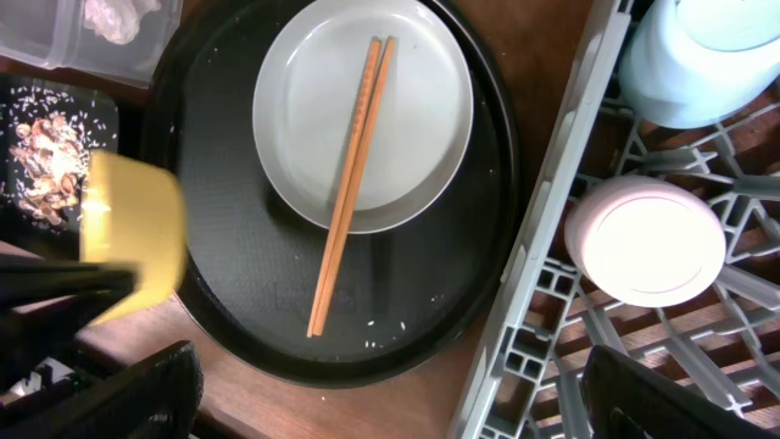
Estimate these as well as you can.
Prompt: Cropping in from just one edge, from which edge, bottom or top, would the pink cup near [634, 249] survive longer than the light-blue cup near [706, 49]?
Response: top

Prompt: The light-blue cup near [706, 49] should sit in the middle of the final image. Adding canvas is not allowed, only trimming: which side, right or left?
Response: left

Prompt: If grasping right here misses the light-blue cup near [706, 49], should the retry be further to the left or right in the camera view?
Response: right

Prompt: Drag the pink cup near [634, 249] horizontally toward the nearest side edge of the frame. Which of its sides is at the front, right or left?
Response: right

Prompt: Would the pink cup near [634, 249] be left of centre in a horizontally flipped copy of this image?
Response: yes

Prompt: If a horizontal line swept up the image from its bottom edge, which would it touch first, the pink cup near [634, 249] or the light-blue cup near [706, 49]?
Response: the pink cup

